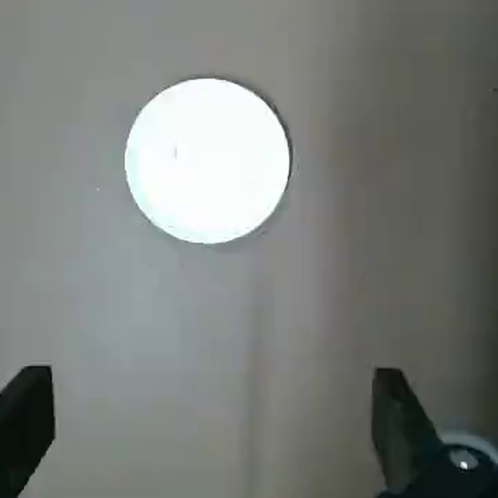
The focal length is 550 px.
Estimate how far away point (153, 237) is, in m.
0.638
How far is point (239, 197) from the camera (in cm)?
62.6
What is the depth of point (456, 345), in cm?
64.4
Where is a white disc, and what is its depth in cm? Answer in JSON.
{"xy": [206, 156], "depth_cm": 62.4}
